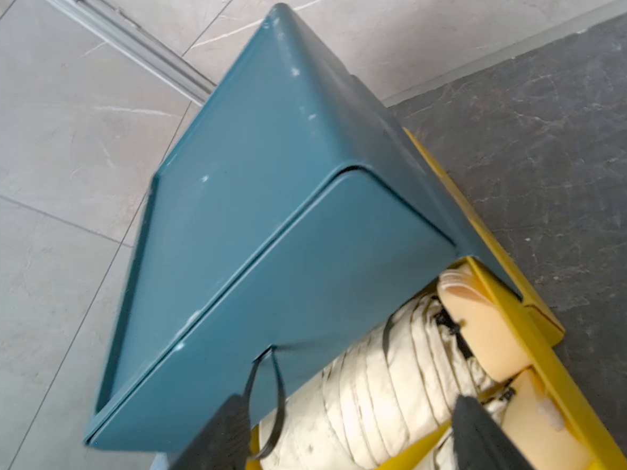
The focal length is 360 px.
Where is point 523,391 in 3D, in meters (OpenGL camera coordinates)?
(0.090, -0.062, -0.147)

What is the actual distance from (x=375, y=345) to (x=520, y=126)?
0.255 meters

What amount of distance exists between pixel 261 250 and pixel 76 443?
0.593m

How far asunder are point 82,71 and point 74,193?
0.579 feet

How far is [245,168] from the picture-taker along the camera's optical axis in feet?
0.566

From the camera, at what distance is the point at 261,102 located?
0.193 m

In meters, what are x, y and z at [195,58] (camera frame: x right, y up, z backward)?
(-0.197, 0.283, -0.616)

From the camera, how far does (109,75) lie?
59.5 centimetres

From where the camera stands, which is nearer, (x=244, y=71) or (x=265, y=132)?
(x=265, y=132)

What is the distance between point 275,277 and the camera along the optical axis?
0.137 meters

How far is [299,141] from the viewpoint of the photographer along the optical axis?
0.137 metres

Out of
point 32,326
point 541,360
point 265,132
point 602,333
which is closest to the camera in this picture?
point 541,360

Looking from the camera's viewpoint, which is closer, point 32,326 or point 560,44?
point 560,44

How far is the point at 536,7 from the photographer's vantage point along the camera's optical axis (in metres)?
0.332

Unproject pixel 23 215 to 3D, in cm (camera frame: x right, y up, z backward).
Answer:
(-39.0, 2.8, -53.6)

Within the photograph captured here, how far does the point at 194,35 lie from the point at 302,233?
56.2 cm

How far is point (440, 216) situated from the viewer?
0.150 meters

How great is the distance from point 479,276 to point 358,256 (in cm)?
6.1

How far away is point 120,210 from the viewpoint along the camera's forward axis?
23.76 inches

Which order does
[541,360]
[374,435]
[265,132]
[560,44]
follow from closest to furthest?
[541,360] → [265,132] → [374,435] → [560,44]

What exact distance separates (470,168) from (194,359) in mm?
298

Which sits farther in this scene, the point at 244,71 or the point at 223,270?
the point at 244,71

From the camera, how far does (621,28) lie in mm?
272
